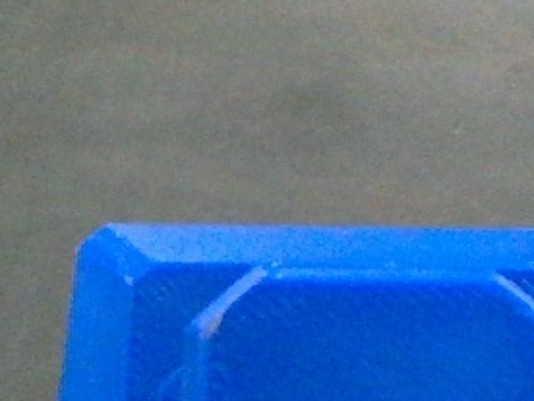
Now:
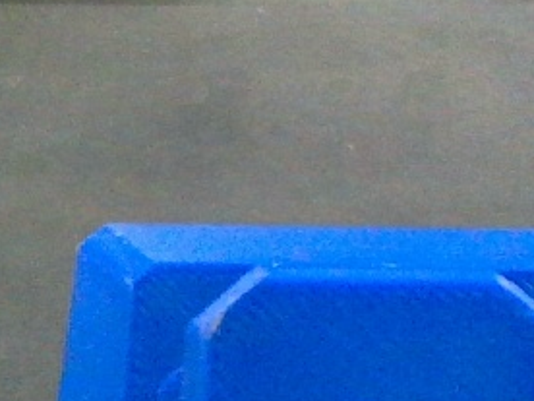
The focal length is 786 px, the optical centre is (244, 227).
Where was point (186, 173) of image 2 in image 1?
[297, 150]
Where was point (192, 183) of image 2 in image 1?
[303, 159]
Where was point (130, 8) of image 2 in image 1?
out of view
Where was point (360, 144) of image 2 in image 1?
[467, 130]
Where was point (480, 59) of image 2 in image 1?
out of view
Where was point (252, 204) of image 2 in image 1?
[363, 182]
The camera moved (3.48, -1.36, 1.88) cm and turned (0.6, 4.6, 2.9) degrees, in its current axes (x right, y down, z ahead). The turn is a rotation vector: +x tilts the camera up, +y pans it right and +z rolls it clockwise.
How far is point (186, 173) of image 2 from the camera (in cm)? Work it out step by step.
Same point in image 1: (297, 150)
Lens distortion: small
Without the rotation = (297, 150) rotated by (-0.6, -4.6, -2.9) degrees = (230, 157)
Disparity in x = 230 - 186 = 44 px
Pixels from centre = 230 - 244 = -14 px
Depth = (focal length * move right - pixels from centre * move ahead) / disparity = (786 * 3.48 - (-14) * 1.88) / 44 = (2735.28 - (-26.32)) / 44 = 2761.6 / 44 = 62.8 cm
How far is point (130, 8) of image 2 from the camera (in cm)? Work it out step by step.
Same point in image 1: out of view, so can't triangulate
Estimated depth ≈ 100.8 cm
